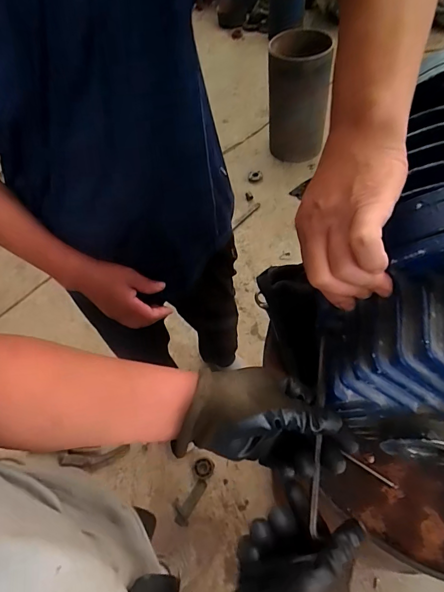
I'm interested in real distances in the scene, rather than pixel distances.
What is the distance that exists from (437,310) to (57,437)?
357mm

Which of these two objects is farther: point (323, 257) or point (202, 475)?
point (202, 475)

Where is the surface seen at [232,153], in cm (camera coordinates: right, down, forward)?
(6.0, -83.0, 226.9)

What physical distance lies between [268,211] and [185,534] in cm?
149.4

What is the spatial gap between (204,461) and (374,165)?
1325 millimetres

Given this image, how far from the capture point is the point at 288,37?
1.769m

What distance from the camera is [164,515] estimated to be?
1365mm

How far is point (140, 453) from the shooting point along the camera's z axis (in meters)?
1.457

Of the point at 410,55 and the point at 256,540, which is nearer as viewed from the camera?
the point at 410,55

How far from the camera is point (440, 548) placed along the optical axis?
49.5cm

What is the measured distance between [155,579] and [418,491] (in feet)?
1.228

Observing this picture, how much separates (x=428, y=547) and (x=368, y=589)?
0.905 metres

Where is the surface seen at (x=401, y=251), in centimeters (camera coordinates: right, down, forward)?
(14.5, -3.6, 31.5)

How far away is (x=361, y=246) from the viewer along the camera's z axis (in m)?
0.285

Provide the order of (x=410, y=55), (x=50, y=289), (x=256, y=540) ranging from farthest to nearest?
(x=50, y=289)
(x=256, y=540)
(x=410, y=55)

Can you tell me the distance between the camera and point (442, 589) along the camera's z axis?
115.5 centimetres

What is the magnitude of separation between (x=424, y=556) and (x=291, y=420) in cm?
30.9

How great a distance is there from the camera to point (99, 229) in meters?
0.641

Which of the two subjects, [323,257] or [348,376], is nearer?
[323,257]

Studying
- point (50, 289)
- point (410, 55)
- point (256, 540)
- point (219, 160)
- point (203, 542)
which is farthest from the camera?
point (50, 289)

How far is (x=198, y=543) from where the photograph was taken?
1.310m

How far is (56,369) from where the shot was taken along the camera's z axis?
368 mm

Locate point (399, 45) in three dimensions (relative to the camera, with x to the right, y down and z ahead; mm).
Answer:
(138, -195, 303)
